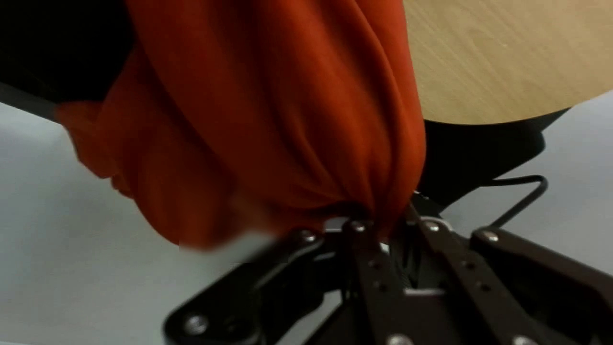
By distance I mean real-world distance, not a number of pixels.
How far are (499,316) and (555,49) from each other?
2.402 ft

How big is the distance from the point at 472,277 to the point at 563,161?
1.64m

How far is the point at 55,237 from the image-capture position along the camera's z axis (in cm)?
101.6

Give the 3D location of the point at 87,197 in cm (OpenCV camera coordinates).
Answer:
(-71.4, 7.5, 113.2)

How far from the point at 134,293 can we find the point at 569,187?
1591 millimetres

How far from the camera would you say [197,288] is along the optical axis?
1166 millimetres

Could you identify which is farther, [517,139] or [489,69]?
[517,139]

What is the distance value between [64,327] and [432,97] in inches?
41.95

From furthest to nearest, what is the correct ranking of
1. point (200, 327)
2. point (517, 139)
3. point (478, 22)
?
1. point (517, 139)
2. point (478, 22)
3. point (200, 327)

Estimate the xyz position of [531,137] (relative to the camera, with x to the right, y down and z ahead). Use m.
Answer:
(0.723, -0.118, 1.143)

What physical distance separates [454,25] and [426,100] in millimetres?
140

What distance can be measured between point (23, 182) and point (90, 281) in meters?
0.36

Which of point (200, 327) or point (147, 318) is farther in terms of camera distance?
point (147, 318)

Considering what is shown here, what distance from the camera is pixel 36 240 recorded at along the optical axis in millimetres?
986

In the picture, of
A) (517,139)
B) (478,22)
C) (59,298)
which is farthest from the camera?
(517,139)

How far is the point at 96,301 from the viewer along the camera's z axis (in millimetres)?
993

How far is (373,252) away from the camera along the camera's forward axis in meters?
0.10

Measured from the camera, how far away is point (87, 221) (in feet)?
3.58

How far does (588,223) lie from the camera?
1.28 m

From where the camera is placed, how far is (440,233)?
0.12 m

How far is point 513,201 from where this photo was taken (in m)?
1.38

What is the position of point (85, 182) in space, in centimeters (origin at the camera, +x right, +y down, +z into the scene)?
(-73.6, 2.9, 115.8)

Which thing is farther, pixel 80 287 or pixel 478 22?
pixel 80 287
